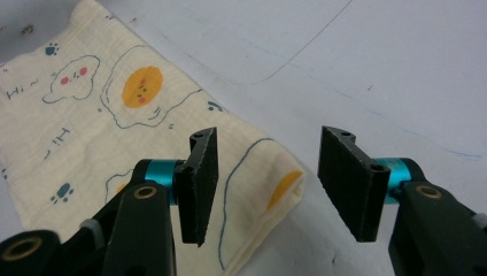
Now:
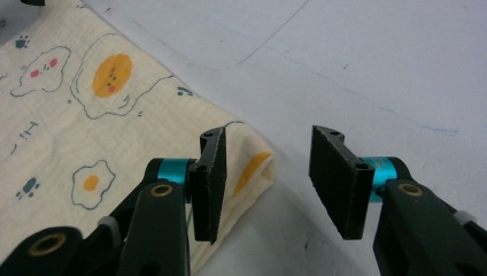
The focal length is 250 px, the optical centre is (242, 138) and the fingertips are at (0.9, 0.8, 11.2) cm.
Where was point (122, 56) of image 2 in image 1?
[152, 69]
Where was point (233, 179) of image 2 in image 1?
[266, 195]
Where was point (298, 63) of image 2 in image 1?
[323, 82]
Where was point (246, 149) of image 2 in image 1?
[278, 167]
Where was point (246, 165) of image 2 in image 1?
[278, 182]
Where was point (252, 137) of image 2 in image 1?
[282, 155]
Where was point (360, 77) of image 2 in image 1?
[384, 99]
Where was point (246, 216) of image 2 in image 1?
[276, 230]
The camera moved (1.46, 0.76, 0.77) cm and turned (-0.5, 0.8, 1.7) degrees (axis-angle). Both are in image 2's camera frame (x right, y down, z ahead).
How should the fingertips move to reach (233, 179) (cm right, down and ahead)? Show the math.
In image 1: (266, 195)
Lens distortion: small
Corrected for the turn = (266, 195) rotated by (0.5, -0.8, -1.7) degrees = (264, 192)
Parallax in x = 264 - 233 = 31 px
Pixels from centre = 264 - 242 = 22 px
Depth = (focal length * move right - pixels from centre * move ahead) / parallax = (250 * 1.46 - 22 * 0.77) / 31 = (365 - 16.94) / 31 = 348.06 / 31 = 11.2 cm
Right of the camera = (x - centre x) * depth / focal length = (233 - 242) * 11.2 / 250 = -0.4 cm
Down from the camera = (y - centre y) * depth / focal length = (179 - 138) * 11.2 / 250 = 1.8 cm
Offset = (right, down, depth) - fingertips = (-0.4, 1.8, 11.2) - (0.9, 0.8, 11.2) = (-1.3, 1.0, 0.0) cm
Is that point where the fingertips would close? yes
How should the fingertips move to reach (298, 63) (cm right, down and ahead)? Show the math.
In image 1: (323, 82)
Lens distortion: small
Corrected for the turn = (323, 82) rotated by (0.5, -0.8, -1.7) degrees = (318, 78)
Parallax in x = 318 - 298 = 20 px
Pixels from centre = 318 - 242 = 76 px
Depth = (focal length * move right - pixels from centre * move ahead) / parallax = (250 * 1.46 - 76 * 0.77) / 20 = (365 - 58.52) / 20 = 306.48 / 20 = 15.3 cm
Right of the camera = (x - centre x) * depth / focal length = (298 - 242) * 15.3 / 250 = 3.4 cm
Down from the camera = (y - centre y) * depth / focal length = (63 - 138) * 15.3 / 250 = -4.6 cm
Offset = (right, down, depth) - fingertips = (3.4, -4.6, 15.3) - (0.9, 0.8, 11.2) = (2.5, -5.4, 4.1) cm
Is that point where the fingertips would close? no
